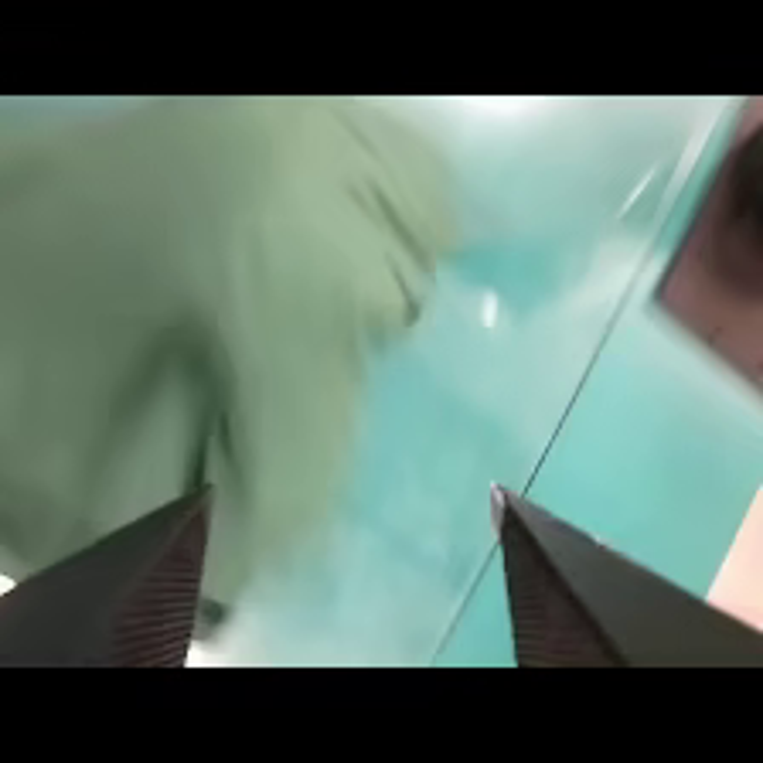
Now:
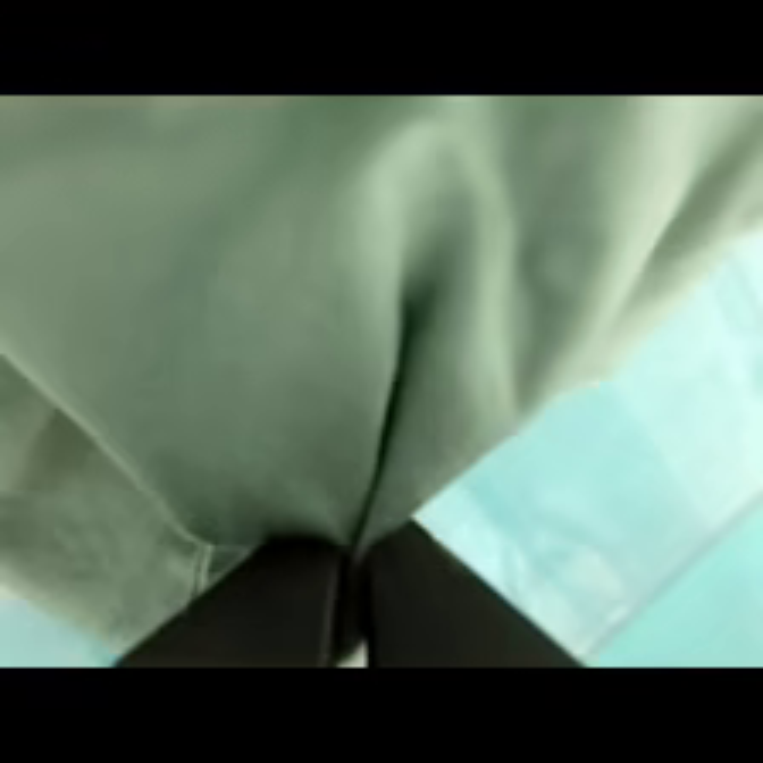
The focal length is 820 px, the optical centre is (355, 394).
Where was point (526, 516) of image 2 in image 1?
[389, 526]
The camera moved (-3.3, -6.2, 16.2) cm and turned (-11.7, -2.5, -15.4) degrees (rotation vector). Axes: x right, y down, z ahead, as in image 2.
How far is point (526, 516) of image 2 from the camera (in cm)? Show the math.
Same point in image 1: (389, 526)
Lens distortion: small
With the camera's turn undone = (389, 526) rotated by (11.7, 2.5, 15.4) degrees = (410, 368)
Shift in y = 368 - 516 = -148 px
Pixels from centre = 368 - 394 = -26 px
Depth = (focal length * move down - pixels from centre * move ahead) / shift = (820 * (-6.2) - (-26) * 16.2) / (-148) = (-5084 - (-421.2)) / (-148) = -4662.8 / (-148) = 31.5 cm
